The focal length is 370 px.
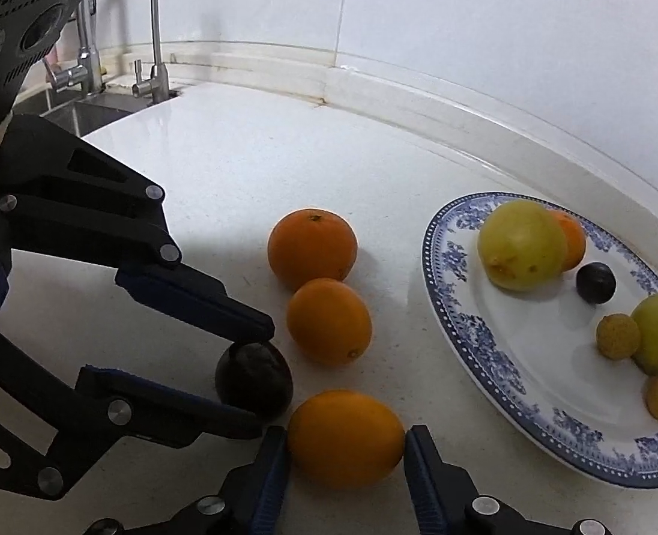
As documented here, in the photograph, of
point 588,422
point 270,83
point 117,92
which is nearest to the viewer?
point 588,422

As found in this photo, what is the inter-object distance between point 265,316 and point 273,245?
0.044 metres

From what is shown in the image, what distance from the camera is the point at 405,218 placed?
0.230m

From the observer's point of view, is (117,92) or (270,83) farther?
(117,92)

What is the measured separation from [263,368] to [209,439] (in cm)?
3.4

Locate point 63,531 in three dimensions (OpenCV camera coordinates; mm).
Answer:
(-98, 86, 80)

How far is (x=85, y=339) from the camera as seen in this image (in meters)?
0.142

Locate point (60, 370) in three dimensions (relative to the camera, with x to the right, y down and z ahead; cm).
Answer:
(-12.1, 3.9, 12.9)

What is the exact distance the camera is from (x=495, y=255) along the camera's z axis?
0.170 m

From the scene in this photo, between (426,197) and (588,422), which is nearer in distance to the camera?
(588,422)

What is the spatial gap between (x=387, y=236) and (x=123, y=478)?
0.180m

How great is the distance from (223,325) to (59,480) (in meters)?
0.077

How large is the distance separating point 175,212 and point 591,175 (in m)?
0.325

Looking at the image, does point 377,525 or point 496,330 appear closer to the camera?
point 377,525

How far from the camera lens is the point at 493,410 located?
0.436 feet

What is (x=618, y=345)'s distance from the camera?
0.477 feet

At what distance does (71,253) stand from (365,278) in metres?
0.133

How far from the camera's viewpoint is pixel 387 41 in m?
0.322

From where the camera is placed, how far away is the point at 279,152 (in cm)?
28.6

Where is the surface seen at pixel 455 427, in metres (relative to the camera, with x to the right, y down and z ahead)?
(0.049, 0.061, 0.126)

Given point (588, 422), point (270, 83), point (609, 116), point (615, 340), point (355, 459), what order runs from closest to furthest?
1. point (355, 459)
2. point (588, 422)
3. point (615, 340)
4. point (609, 116)
5. point (270, 83)

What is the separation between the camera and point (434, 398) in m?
0.136

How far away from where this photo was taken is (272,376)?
0.380 feet
